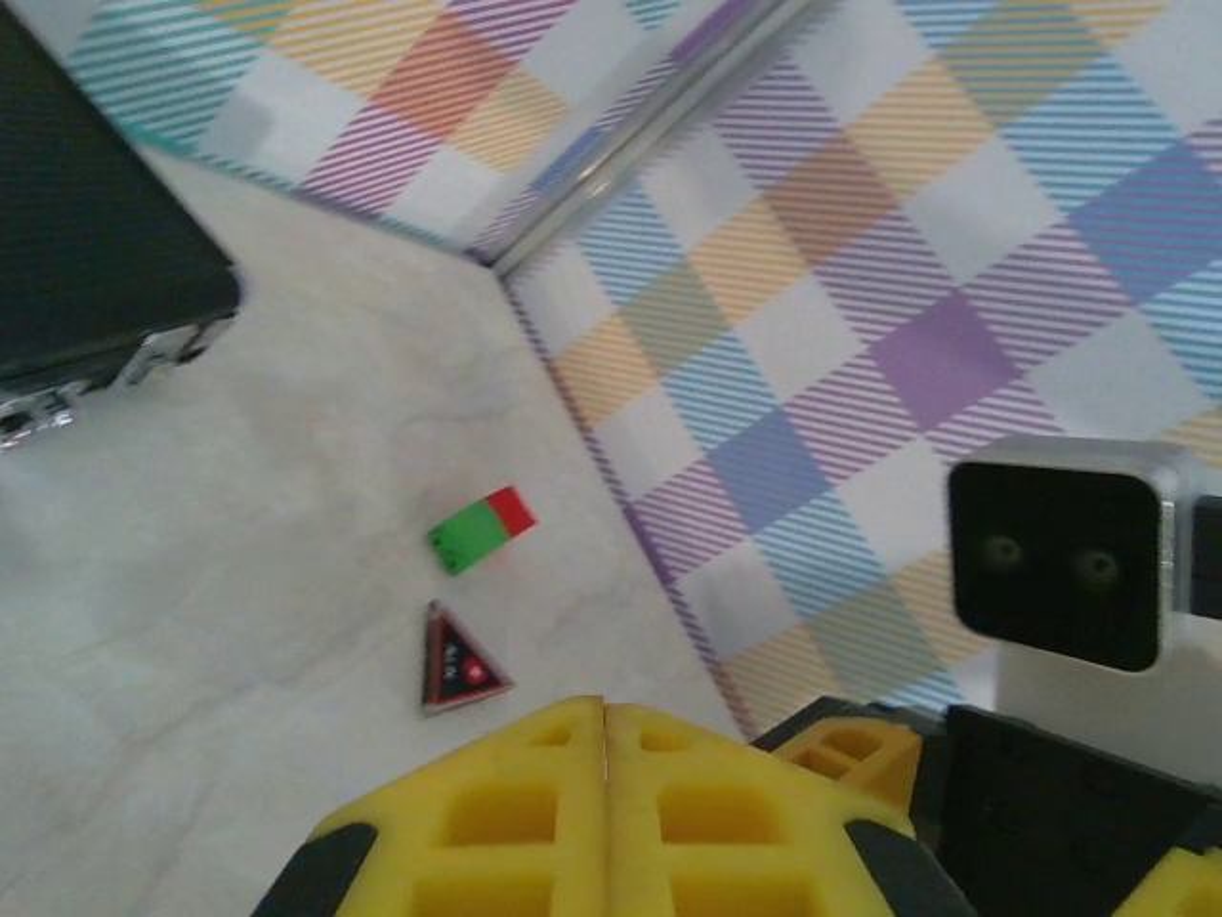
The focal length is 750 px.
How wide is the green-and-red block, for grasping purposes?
Around 0.032 meters.
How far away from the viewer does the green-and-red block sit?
Around 0.468 meters.
